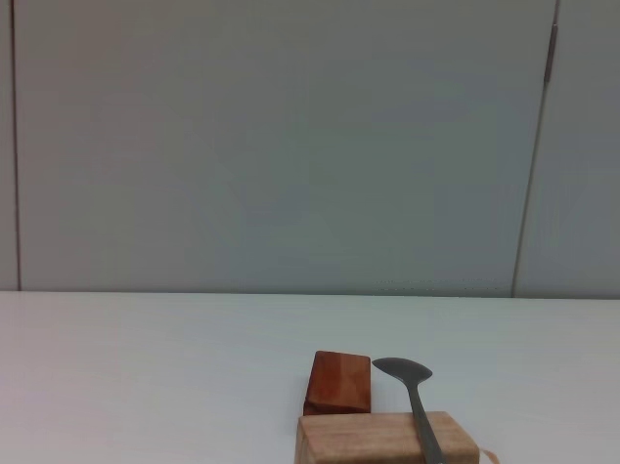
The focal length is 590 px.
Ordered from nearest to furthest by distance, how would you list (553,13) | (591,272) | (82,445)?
1. (82,445)
2. (553,13)
3. (591,272)

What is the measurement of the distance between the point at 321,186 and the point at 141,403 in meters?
0.232

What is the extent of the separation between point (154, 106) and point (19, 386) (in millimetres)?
214

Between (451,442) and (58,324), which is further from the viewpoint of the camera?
(58,324)

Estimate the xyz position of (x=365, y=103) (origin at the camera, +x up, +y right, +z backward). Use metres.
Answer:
(0.098, 0.042, -0.455)

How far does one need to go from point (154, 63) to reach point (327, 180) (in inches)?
5.98

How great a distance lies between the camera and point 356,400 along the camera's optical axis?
0.263 m

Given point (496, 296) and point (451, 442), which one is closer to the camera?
point (451, 442)

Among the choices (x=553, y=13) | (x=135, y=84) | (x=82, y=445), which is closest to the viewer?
(x=82, y=445)

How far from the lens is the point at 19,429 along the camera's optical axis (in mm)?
255

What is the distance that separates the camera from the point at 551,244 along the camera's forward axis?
20.39 inches

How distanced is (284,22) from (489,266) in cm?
26.0

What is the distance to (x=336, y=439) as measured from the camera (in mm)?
207

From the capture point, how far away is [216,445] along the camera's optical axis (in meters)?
0.254

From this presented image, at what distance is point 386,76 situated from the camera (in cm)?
45.4

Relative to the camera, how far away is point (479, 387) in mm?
332

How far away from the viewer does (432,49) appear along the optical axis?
0.456 metres

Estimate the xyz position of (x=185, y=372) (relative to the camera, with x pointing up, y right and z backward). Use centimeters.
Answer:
(-7.6, -6.7, -32.1)

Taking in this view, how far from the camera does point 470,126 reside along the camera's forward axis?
477mm

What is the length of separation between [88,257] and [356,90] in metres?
0.235

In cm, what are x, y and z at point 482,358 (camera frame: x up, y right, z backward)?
(-7.9, 10.7, -37.4)

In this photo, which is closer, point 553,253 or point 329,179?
point 329,179

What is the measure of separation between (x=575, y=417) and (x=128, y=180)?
1.059 ft
